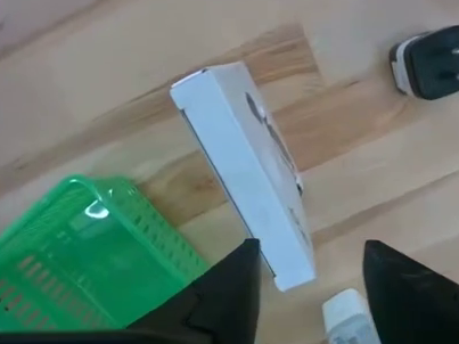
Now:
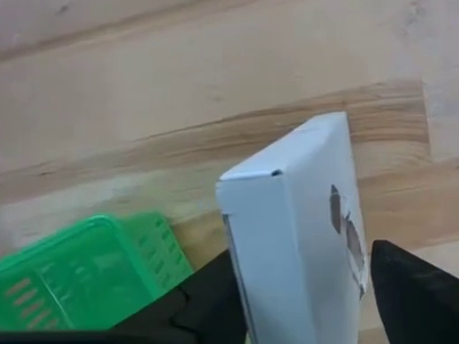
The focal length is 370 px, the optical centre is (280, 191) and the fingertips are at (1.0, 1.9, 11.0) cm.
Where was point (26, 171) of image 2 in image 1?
[6, 168]
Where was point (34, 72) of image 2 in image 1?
out of view
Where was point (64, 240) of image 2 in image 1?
[49, 202]
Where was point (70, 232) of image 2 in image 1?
[52, 194]
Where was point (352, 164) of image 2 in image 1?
[260, 96]
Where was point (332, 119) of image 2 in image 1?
[234, 63]
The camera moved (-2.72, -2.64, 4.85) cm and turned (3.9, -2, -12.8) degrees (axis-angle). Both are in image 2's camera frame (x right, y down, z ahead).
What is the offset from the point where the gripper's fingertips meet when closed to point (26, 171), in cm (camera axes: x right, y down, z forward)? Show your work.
Match in image 1: (6, 168)
Lens distortion: small
With the camera's turn undone = (6, 168) rotated by (-3.9, 2, 12.8) degrees = (36, 136)
Shift in y = 136 - 171 = -35 px
Pixels from centre = 136 - 191 = -55 px
Depth = (focal length * move down - pixels from centre * move ahead) / shift = (370 * (-2.64) - (-55) * 4.85) / (-35) = (-976.8 - (-266.75)) / (-35) = -710.05 / (-35) = 20.3 cm
Right of the camera ≈ -14.1 cm
Down from the camera ≈ -1.1 cm
Offset = (right, down, depth) - fingertips = (-14.1, -1.1, 20.3) - (1.0, 1.9, 11.0) = (-15.1, -3.0, 9.3) cm
Between the fingers? no
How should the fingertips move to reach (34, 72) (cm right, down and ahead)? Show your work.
Match in image 1: out of view, so can't triangulate
Depth ≈ 18.2 cm
Right of the camera ≈ -12.2 cm
Down from the camera ≈ -6.0 cm
Offset = (right, down, depth) - fingertips = (-12.2, -6.0, 18.2) - (1.0, 1.9, 11.0) = (-13.2, -7.9, 7.2) cm
Between the fingers? no
